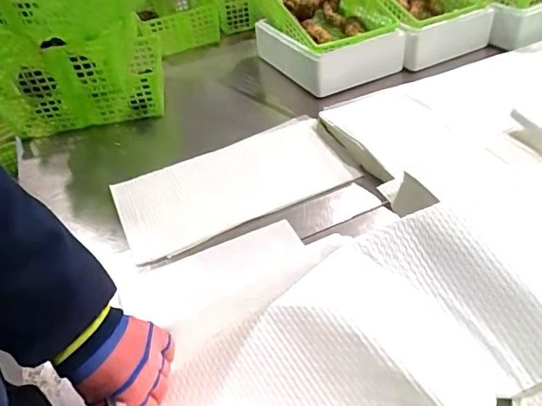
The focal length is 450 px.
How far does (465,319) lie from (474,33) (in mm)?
731

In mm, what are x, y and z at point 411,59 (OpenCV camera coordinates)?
(291, -299, 933)

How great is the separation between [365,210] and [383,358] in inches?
12.77

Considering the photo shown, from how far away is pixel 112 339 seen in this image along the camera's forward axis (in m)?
0.413

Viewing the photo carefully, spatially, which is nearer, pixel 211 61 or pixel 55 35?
pixel 55 35

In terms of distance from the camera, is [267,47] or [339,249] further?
[267,47]

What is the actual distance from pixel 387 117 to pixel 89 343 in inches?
28.38

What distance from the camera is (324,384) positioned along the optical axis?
1.371ft

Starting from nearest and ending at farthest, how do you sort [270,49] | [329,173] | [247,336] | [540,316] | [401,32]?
[540,316] → [247,336] → [329,173] → [401,32] → [270,49]

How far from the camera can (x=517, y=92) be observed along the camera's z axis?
92.6cm

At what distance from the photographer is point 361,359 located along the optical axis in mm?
399

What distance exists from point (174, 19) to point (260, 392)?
95.1 centimetres

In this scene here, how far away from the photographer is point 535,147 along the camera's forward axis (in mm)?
501

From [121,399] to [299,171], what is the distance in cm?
49.2

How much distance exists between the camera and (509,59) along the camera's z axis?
0.885 m

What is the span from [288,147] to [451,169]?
38.9cm

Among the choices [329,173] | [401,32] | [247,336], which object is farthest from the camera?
[401,32]

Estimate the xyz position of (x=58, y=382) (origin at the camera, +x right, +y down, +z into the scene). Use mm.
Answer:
(-250, 210, 525)

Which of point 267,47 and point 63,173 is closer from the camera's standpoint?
point 63,173

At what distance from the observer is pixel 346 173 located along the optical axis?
0.741 meters

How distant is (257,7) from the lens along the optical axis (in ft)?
3.534

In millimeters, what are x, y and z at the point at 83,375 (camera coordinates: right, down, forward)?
(-166, 153, 398)

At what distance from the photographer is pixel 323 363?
425 mm
